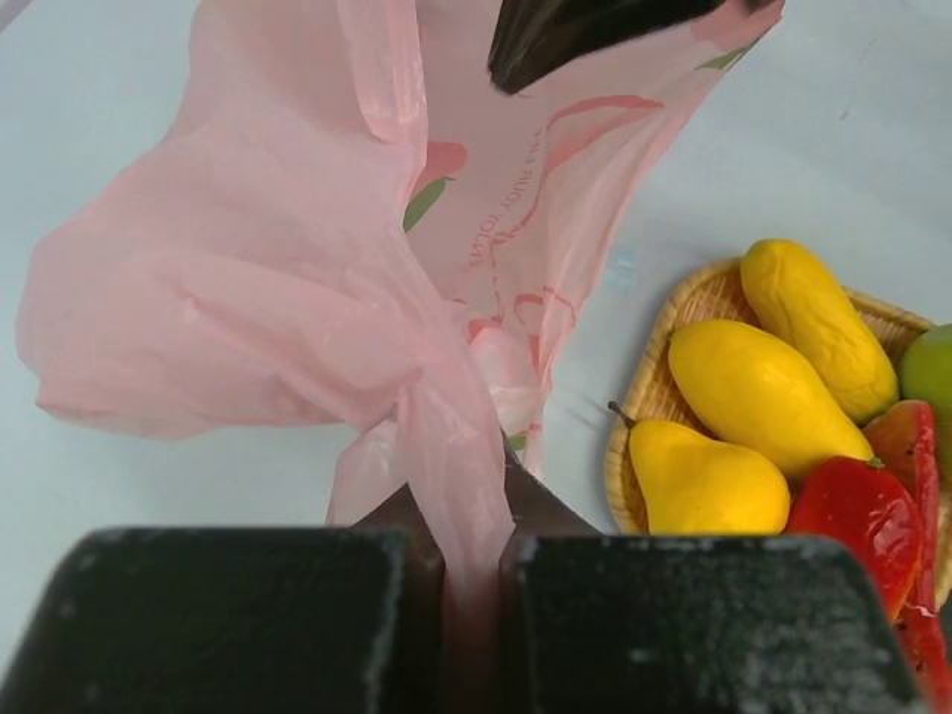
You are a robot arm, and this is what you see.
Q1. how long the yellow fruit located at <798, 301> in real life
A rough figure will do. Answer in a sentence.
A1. That's around 0.11 metres.

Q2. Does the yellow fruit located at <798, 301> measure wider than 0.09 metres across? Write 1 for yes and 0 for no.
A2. 0

